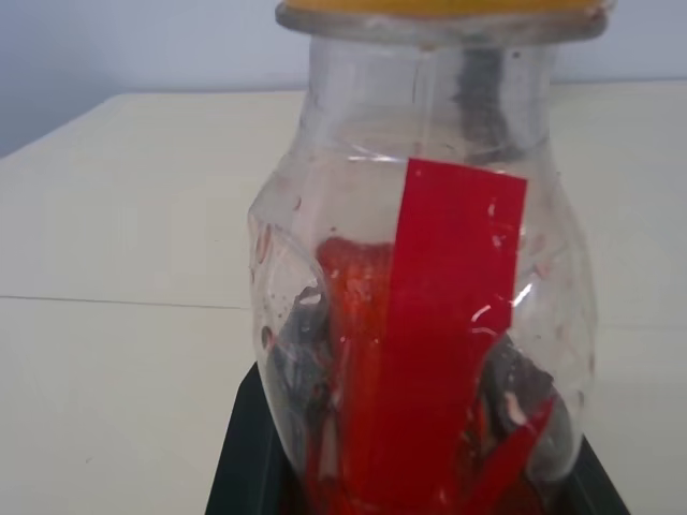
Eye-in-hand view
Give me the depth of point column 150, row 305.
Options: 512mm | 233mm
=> 233mm
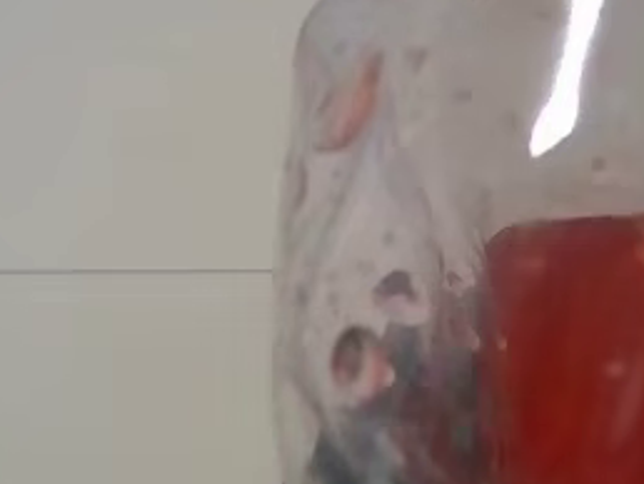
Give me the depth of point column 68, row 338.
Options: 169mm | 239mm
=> 239mm
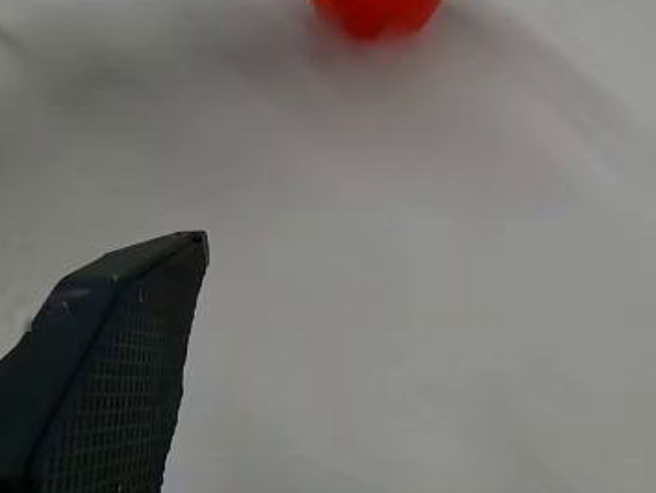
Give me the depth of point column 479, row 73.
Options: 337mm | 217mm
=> 337mm
